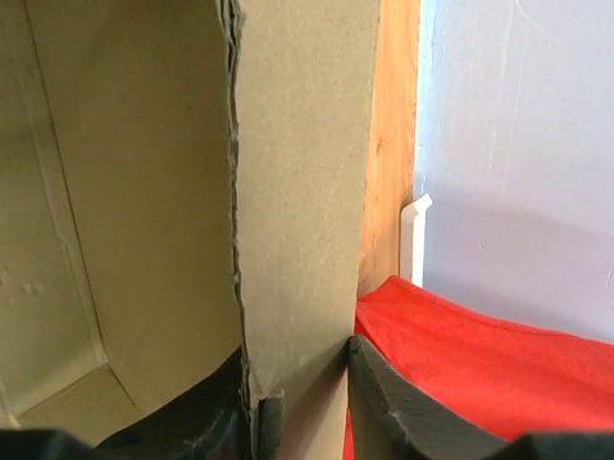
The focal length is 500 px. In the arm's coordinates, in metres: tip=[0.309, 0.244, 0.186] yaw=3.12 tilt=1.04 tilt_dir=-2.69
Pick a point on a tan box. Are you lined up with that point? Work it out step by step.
Tan box: pixel (103, 176)
Where the gripper would land if it went straight down: (13, 236)
Gap right in the picture ~ 0.018 m
Gap up in the picture ~ 0.031 m
Picture right, in the arm's axes = (cos(yaw), sin(yaw)) = (cos(3.12), sin(3.12)) = (-1.000, 0.022)
Picture up, in the arm's axes = (-sin(yaw), cos(yaw)) = (-0.022, -1.000)
Move = gap right * picture right + gap up * picture up = 0.018 * (-1.000, 0.022) + 0.031 * (-0.022, -1.000) = (-0.019, -0.031) m
Goal = tip + move = (0.309, 0.244) + (-0.019, -0.031) = (0.290, 0.213) m
Length of the move = sqrt((-0.019)**2 + (-0.031)**2) = 0.036 m
Lined up (within 0.02 m)? 0.036 >= 0.02, so no
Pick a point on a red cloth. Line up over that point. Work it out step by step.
Red cloth: pixel (515, 378)
Where the gripper would land if it went straight down: (13, 236)
Gap right in the picture ~ 0.294 m
Gap up in the picture ~ -0.191 m
Picture right, in the arm's axes = (cos(yaw), sin(yaw)) = (cos(3.12), sin(3.12)) = (-1.000, 0.022)
Picture up, in the arm's axes = (-sin(yaw), cos(yaw)) = (-0.022, -1.000)
Move = gap right * picture right + gap up * picture up = 0.294 * (-1.000, 0.022) + (-0.191) * (-0.022, -1.000) = (-0.290, 0.197) m
Goal = tip + move = (0.309, 0.244) + (-0.290, 0.197) = (0.019, 0.441) m
Length of the move = sqrt((-0.290)**2 + 0.197**2) = 0.351 m
Lined up to begin with (within 0.02 m)? 0.351 >= 0.02, so no
